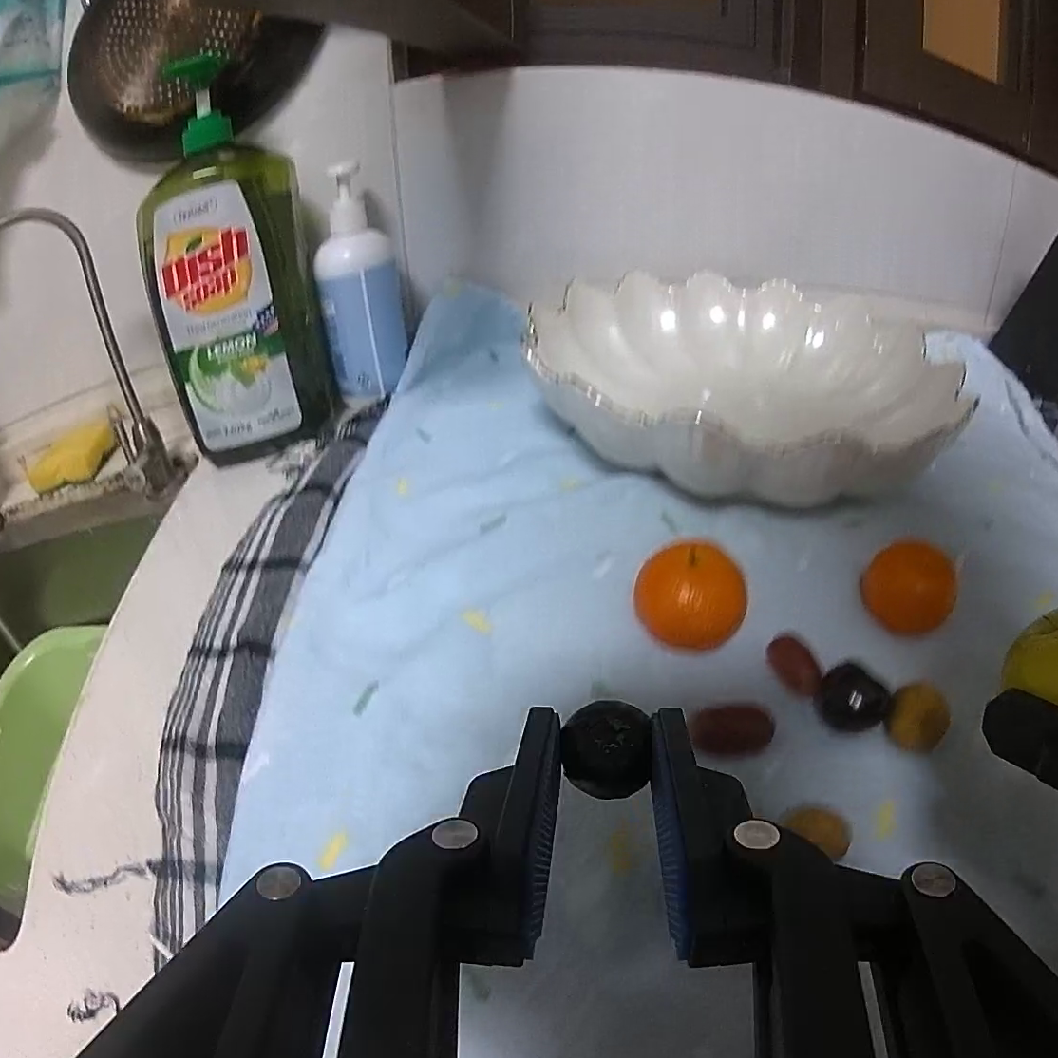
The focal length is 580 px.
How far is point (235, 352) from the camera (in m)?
0.299
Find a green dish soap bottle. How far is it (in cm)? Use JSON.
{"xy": [231, 300], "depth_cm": 27.7}
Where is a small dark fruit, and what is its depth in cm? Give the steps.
Position in the image: (607, 746)
Edge pixels: (605, 700), (605, 800)
Size in pixels = 800 − 700 = 100 px
Actual size ≈ 2.2 cm
Distance from the camera = focal length × actual size / size in pixels = 580 × 2.2 / 100 = 12.8 cm
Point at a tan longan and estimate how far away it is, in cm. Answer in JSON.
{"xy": [916, 714], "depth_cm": 18.9}
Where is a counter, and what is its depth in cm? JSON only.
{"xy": [136, 654], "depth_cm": 22.6}
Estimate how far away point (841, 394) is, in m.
0.386
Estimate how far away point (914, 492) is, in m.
0.319
